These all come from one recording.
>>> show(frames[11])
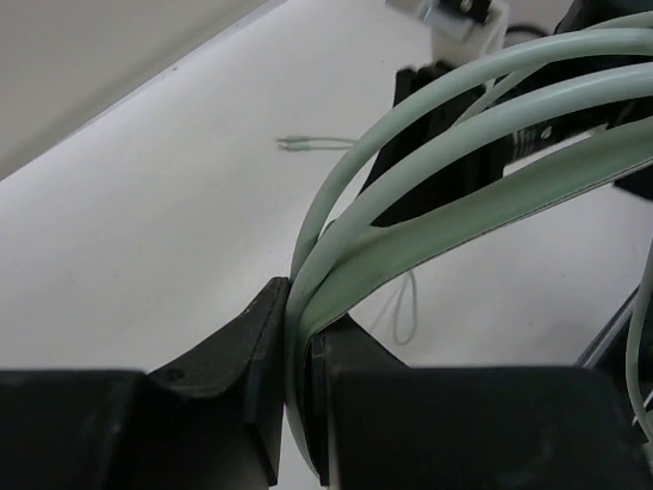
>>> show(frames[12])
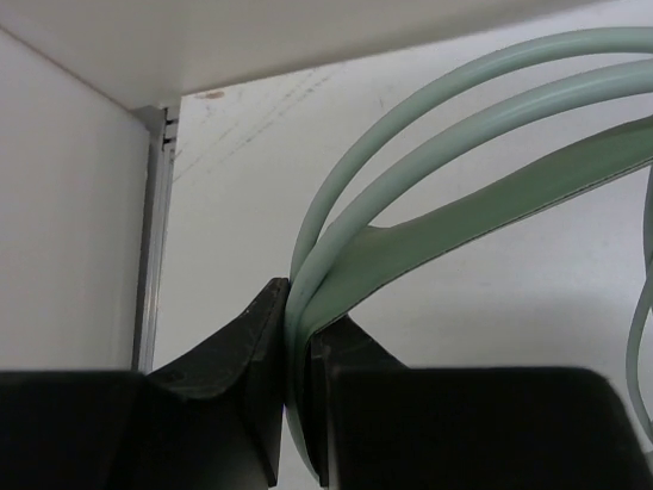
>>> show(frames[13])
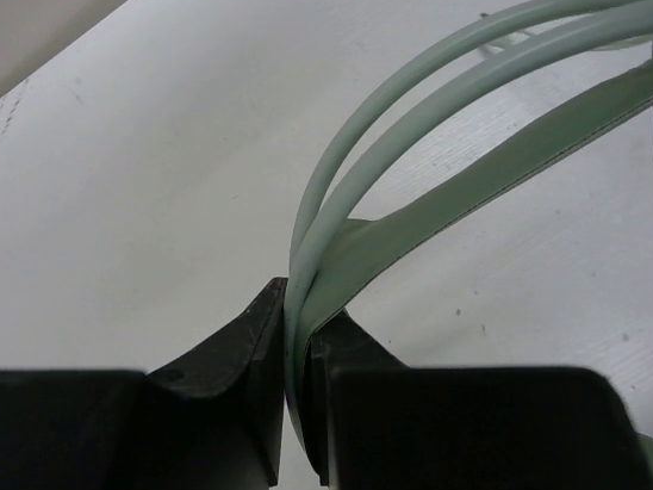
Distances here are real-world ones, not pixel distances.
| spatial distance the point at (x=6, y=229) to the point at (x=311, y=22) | 42 centimetres |
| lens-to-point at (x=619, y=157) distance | 42 centimetres |
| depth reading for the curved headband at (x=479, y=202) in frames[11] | 10 centimetres |
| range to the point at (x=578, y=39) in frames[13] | 10 centimetres |
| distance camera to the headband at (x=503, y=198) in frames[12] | 10 centimetres |
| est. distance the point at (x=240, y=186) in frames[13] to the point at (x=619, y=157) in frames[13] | 36 centimetres |
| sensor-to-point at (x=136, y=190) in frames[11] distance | 63 centimetres |
